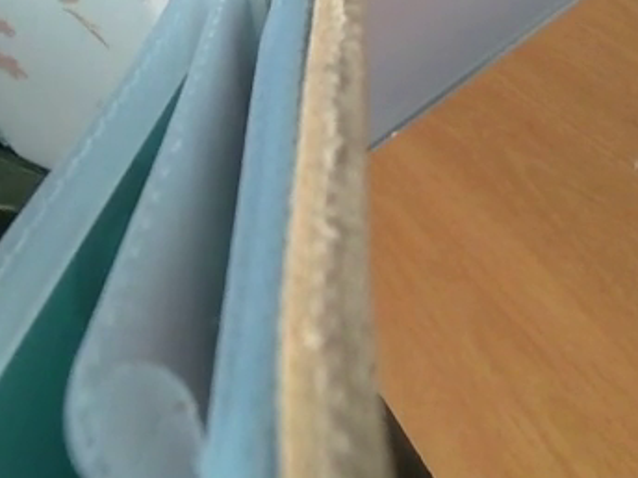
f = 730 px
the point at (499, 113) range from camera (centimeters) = 64.2
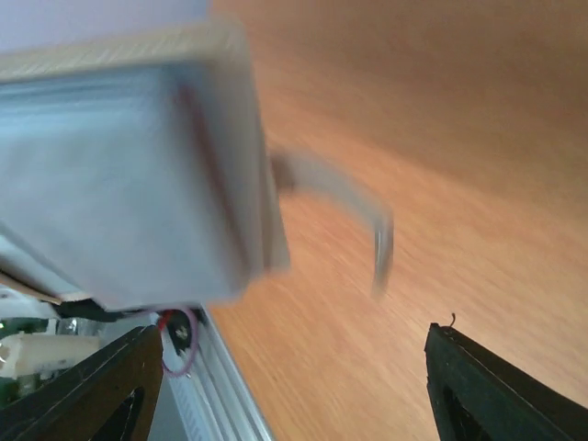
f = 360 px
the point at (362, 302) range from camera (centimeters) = 25.6
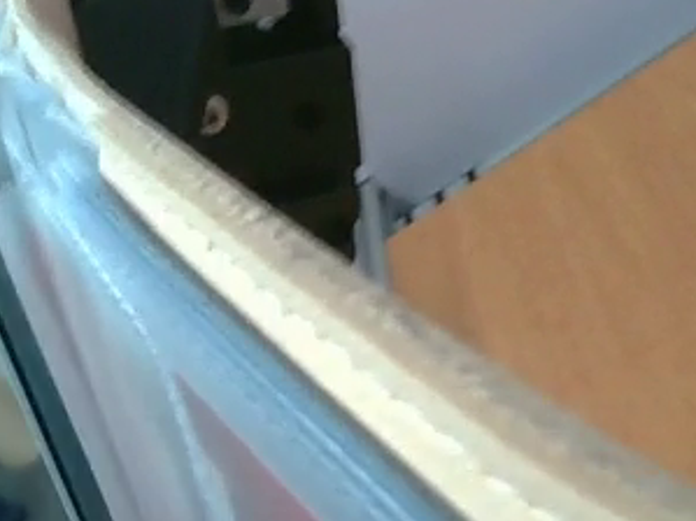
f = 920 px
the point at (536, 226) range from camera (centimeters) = 58.6
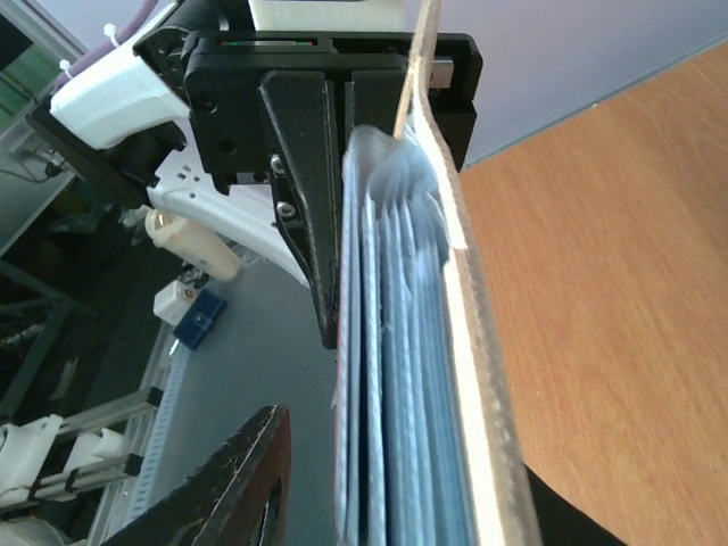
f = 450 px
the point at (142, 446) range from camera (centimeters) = 72.2
